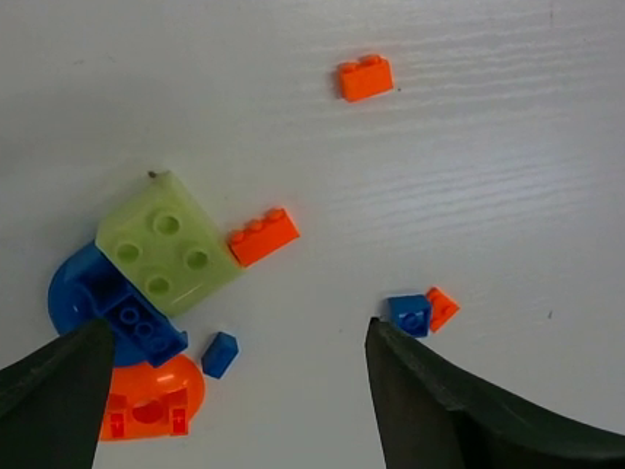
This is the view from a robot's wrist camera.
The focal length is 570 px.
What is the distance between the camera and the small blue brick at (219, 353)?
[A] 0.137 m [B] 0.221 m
B
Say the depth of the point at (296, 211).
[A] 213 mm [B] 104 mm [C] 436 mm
A
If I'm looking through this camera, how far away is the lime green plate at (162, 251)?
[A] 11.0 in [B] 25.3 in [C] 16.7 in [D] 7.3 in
D
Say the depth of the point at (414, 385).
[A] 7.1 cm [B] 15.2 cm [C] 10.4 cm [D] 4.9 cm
C
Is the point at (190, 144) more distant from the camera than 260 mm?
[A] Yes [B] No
B
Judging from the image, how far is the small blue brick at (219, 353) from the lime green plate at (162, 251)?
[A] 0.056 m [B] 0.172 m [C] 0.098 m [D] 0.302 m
A
